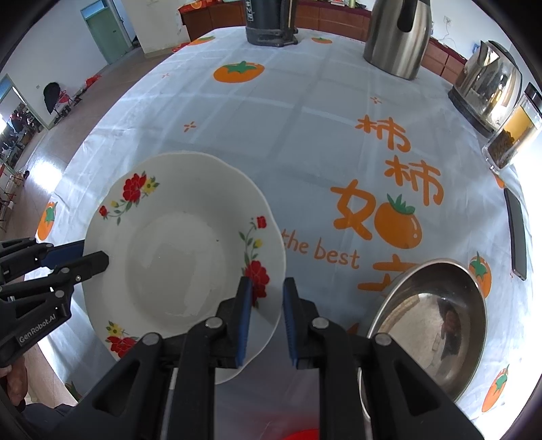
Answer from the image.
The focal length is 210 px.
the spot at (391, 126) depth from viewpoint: 0.22 meters.
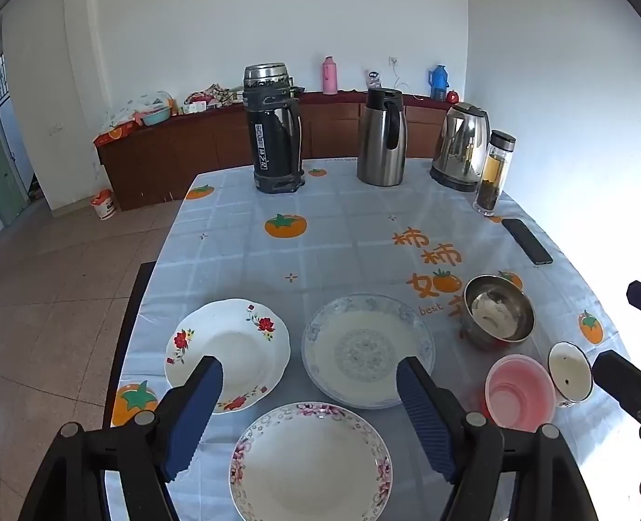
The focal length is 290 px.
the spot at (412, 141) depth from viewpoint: 2.39 meters.
